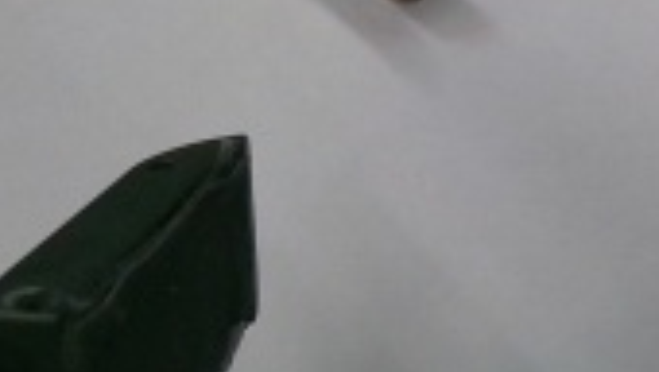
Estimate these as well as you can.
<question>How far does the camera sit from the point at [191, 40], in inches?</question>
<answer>7.2 in</answer>
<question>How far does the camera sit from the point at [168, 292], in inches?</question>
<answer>3.0 in</answer>
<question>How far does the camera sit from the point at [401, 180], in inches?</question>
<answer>5.9 in</answer>
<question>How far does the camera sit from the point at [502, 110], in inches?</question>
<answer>6.1 in</answer>
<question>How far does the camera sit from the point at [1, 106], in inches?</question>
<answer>7.2 in</answer>
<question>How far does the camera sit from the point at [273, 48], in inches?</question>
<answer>6.9 in</answer>
